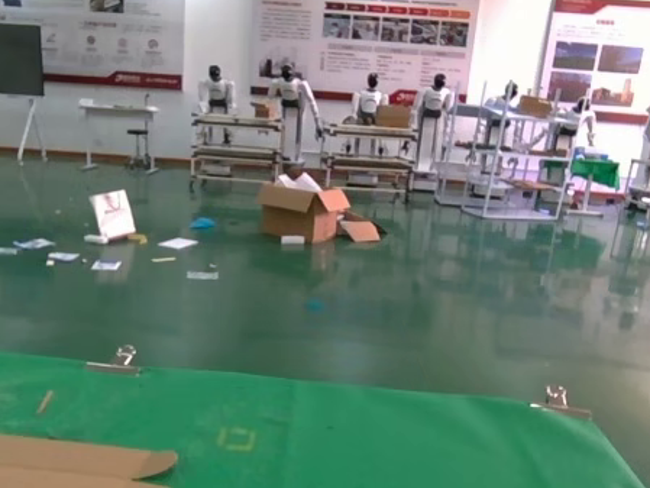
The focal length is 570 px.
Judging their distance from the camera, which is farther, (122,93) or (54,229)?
(122,93)

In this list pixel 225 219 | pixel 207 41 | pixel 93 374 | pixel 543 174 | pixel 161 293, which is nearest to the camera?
pixel 93 374

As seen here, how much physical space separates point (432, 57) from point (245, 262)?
4432 mm

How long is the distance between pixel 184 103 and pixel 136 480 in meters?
7.295

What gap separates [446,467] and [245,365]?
1946mm

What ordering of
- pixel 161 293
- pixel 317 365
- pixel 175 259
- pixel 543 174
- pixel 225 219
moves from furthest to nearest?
pixel 543 174 → pixel 225 219 → pixel 175 259 → pixel 161 293 → pixel 317 365

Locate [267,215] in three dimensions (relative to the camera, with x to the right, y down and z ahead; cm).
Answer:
(-45.9, -22.3, 448.0)

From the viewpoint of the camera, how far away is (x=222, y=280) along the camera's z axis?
11.673 ft

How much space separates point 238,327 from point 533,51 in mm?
5718

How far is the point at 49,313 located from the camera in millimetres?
2764

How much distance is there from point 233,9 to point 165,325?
17.814 feet

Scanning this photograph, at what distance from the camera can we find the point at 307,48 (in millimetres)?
7213

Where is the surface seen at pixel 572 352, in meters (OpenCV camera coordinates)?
(1.296, 0.571, 2.982)

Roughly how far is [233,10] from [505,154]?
146.18 inches

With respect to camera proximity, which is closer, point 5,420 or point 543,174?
point 5,420

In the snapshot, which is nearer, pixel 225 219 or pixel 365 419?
pixel 365 419

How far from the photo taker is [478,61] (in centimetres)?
707.7

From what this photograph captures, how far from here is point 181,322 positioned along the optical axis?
285.3 centimetres

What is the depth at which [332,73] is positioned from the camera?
729.5cm

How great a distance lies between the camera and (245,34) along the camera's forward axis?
7163 mm

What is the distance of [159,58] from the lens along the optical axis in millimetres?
7173

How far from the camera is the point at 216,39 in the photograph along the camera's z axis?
7169mm

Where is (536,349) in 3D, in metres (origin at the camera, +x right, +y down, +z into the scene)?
(1.099, 0.553, 2.962)
